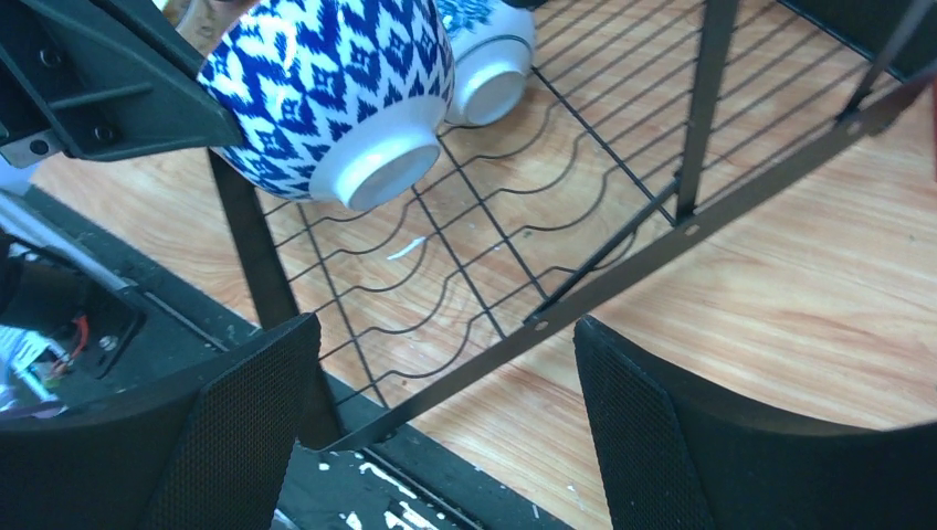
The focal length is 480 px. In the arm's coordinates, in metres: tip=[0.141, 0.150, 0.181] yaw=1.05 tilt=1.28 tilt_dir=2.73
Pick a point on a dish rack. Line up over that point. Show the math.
Dish rack: pixel (701, 98)
Where the gripper would land: (549, 392)
Gap right in the image ≈ 0.088 m
Gap up in the image ≈ 0.076 m
Image right, in the arm's axes = (cos(yaw), sin(yaw)) = (cos(1.05), sin(1.05)) = (0.498, 0.867)
Image up, in the arm's axes = (-sin(yaw), cos(yaw)) = (-0.867, 0.498)
Move = gap right × image right + gap up × image up = 0.088 × (0.498, 0.867) + 0.076 × (-0.867, 0.498) = (-0.022, 0.114) m
Goal = tip + move = (0.141, 0.150) + (-0.022, 0.114) = (0.119, 0.264) m
Length of the move = √((-0.022)² + 0.114²) = 0.116 m
Lined up already (within 0.02 m)? 0.116 ≥ 0.02, so no
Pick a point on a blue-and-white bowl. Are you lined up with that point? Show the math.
Blue-and-white bowl: pixel (329, 71)
Where the gripper would land: (549, 392)
Gap right in the image ≈ -0.029 m
Gap up in the image ≈ 0.081 m
Image right, in the arm's axes = (cos(yaw), sin(yaw)) = (cos(1.05), sin(1.05)) = (0.498, 0.867)
Image up, in the arm's axes = (-sin(yaw), cos(yaw)) = (-0.867, 0.498)
Move = gap right × image right + gap up × image up = -0.029 × (0.498, 0.867) + 0.081 × (-0.867, 0.498) = (-0.085, 0.015) m
Goal = tip + move = (0.141, 0.150) + (-0.085, 0.015) = (0.056, 0.165) m
Length of the move = √((-0.085)² + 0.015²) = 0.086 m
Lined up (within 0.02 m)? 0.086 ≥ 0.02, so no
